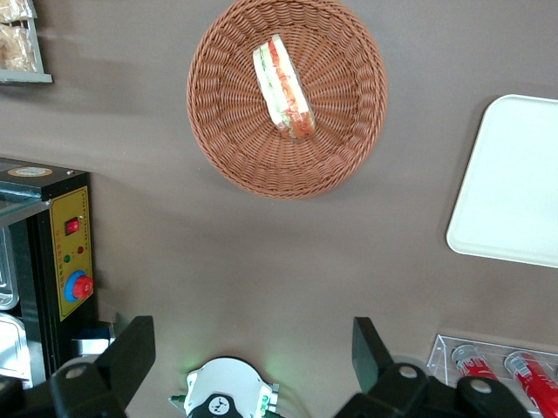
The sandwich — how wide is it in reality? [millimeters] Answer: 50
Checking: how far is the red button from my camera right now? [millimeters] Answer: 617
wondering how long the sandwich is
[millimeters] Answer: 141
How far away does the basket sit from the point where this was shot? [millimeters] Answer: 552
